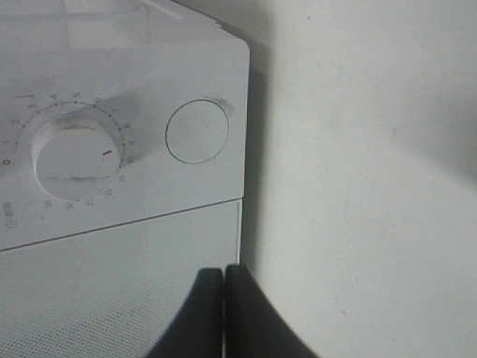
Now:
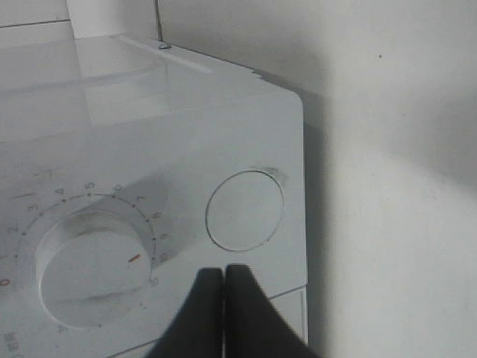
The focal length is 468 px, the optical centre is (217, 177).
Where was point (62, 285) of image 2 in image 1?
[51, 166]
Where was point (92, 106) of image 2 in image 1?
[82, 34]
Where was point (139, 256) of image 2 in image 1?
[111, 151]
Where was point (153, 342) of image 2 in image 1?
[117, 226]
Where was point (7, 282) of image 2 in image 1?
[9, 162]
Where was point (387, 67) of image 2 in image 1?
[311, 26]
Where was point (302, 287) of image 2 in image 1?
[239, 198]
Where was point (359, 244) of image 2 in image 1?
[283, 167]
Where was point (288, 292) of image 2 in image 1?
[227, 201]
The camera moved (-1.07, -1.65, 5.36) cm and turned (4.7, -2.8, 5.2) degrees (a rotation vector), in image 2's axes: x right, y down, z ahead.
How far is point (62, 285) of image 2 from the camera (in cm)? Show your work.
In image 1: (51, 166)
Lens distortion: small
With the camera's turn undone = (51, 166) rotated by (-4.7, 2.8, -5.2) degrees = (77, 218)
Parallax in y = 218 - 285 = -67 px
Pixels from centre = 218 - 177 = 41 px
Depth = (focal length * move down - pixels from centre * move ahead) / parallax = (468 * (-1.65) - 41 * 5.36) / (-67) = (-772.2 - 219.76) / (-67) = -991.96 / (-67) = 14.8 cm
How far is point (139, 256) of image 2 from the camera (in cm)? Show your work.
In image 1: (111, 151)
Lens distortion: small
With the camera's turn undone = (111, 151) rotated by (-4.7, 2.8, -5.2) degrees = (135, 198)
Parallax in y = 198 - 256 = -58 px
Pixels from centre = 198 - 177 = 21 px
Depth = (focal length * move down - pixels from centre * move ahead) / parallax = (468 * (-1.65) - 21 * 5.36) / (-58) = (-772.2 - 112.56) / (-58) = -884.76 / (-58) = 15.3 cm
